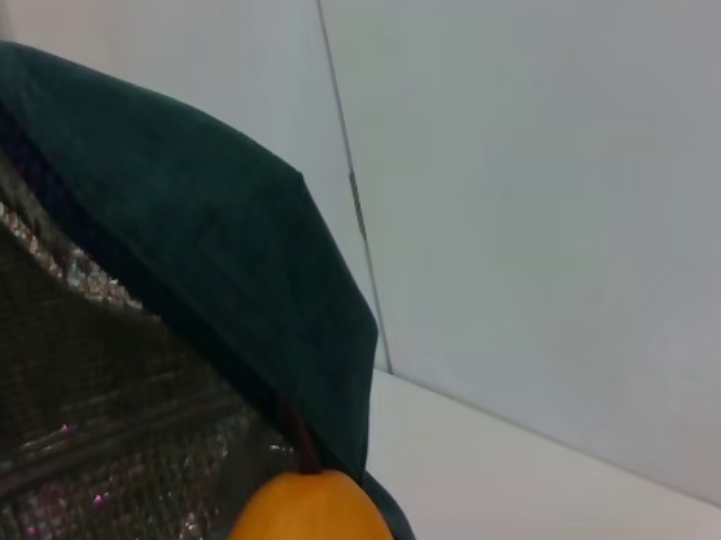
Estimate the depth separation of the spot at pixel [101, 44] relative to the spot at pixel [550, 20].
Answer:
roughly 39.1 centimetres
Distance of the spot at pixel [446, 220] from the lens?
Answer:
roughly 50.6 centimetres
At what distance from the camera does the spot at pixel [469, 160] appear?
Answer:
roughly 47.1 centimetres
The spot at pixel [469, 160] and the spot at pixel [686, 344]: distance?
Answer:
roughly 13.9 centimetres
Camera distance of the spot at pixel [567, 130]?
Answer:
roughly 41.3 centimetres
